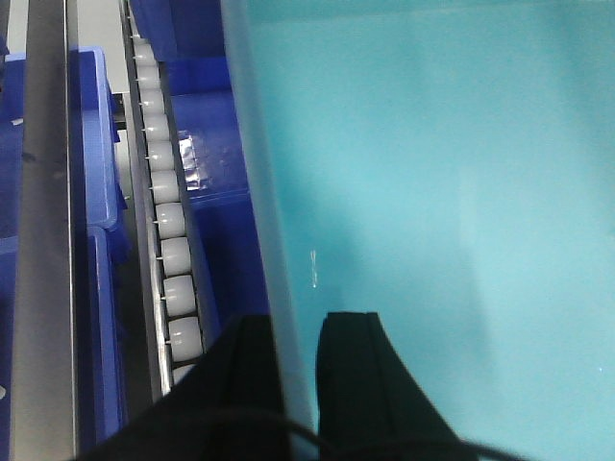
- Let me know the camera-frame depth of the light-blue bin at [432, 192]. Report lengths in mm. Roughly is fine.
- 203 mm
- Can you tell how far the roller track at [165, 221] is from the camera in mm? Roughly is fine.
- 431 mm
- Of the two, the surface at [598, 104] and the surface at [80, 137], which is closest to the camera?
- The surface at [598, 104]
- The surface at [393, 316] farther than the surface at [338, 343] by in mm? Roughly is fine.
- 101 mm
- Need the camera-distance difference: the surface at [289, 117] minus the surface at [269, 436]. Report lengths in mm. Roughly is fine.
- 140 mm
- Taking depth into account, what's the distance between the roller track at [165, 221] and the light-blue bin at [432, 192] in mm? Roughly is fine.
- 289 mm
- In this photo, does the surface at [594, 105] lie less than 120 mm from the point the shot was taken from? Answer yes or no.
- No
